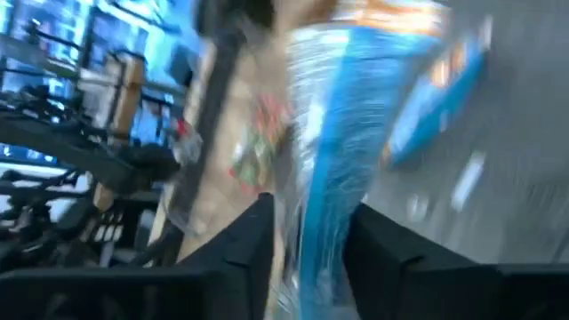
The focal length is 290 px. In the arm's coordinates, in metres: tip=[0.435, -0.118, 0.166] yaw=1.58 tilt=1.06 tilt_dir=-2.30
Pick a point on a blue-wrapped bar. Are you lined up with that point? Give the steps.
Blue-wrapped bar: pixel (316, 204)
Going straight down, the gripper lands at: (484, 223)
Offset right in the picture ≈ 0.018 m (as if seen from straight overhead; perspective puts the point's pixel left of the landing spot)
Offset up in the picture ≈ -0.001 m
Picture right, in the arm's axes = (cos(yaw), sin(yaw)) = (cos(1.58), sin(1.58)) = (-0.009, 1.000)
Picture up, in the arm's axes = (-sin(yaw), cos(yaw)) = (-1.000, -0.009)
Move = offset right × picture right + offset up × picture up = 0.018 × (-0.009, 1.000) + (-0.001) × (-1.000, -0.009) = (0.001, 0.018) m
Goal = tip + move = (0.435, -0.118) + (0.001, 0.018) = (0.436, -0.100) m
Length of the move = √(0.001² + 0.018²) = 0.018 m
Lined up (within 0.02 m)? 0.018 < 0.02, so yes
